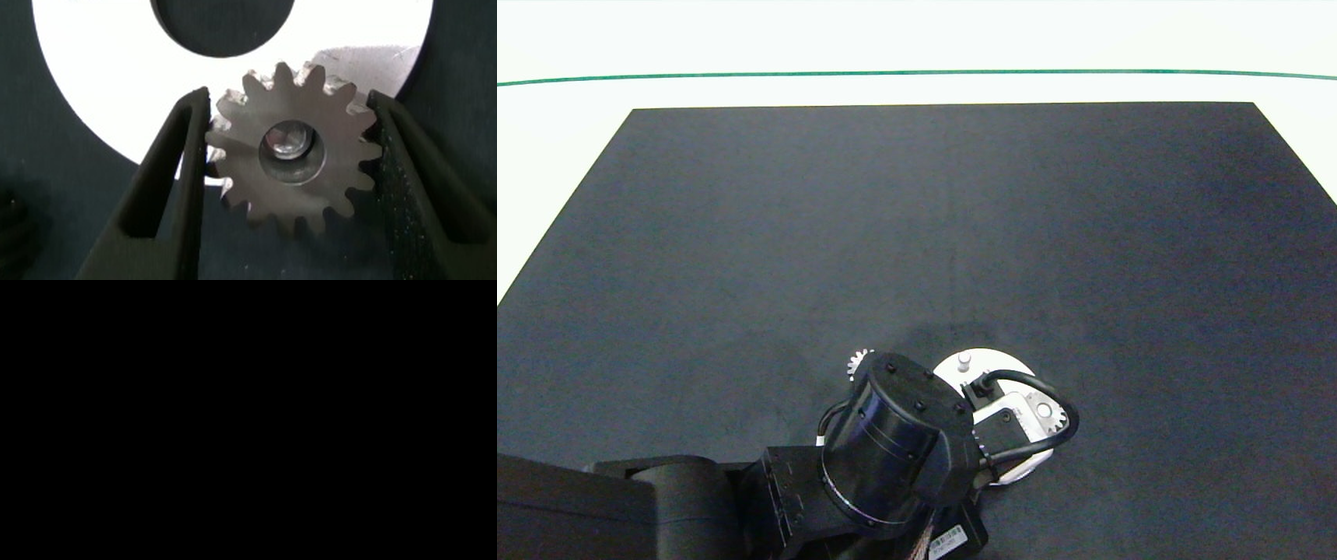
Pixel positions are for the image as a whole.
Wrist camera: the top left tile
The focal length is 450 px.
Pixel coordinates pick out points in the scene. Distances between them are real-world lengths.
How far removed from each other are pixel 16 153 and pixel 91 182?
3.2cm

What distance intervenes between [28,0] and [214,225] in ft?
0.356

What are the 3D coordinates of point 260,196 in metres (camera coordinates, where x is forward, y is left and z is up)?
(0.110, -0.003, -0.014)

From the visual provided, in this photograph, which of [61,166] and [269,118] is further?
[61,166]

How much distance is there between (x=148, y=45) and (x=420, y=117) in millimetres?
97

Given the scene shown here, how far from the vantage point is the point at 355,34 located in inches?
5.75

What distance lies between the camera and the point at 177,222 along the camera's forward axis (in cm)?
8.0

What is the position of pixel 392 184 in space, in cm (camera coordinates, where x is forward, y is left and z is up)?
(9.9, -3.2, -1.0)

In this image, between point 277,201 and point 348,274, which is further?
point 348,274

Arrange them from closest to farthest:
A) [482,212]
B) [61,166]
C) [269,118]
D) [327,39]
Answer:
[482,212], [269,118], [327,39], [61,166]

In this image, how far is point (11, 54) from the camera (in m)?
0.167

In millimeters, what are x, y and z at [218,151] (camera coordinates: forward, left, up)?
(113, 8, -3)

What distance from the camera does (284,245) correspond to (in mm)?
164

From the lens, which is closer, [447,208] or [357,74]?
[447,208]

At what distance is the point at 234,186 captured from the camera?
0.110 m

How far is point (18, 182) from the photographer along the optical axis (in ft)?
0.566

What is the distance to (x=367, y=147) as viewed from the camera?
10.9 centimetres

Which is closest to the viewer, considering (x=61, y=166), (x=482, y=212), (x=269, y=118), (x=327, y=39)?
(x=482, y=212)

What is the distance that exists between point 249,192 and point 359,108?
3.5 centimetres

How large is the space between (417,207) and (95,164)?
0.399 feet

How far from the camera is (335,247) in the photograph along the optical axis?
0.531ft

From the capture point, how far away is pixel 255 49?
6.12 inches

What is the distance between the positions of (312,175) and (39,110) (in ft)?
0.369
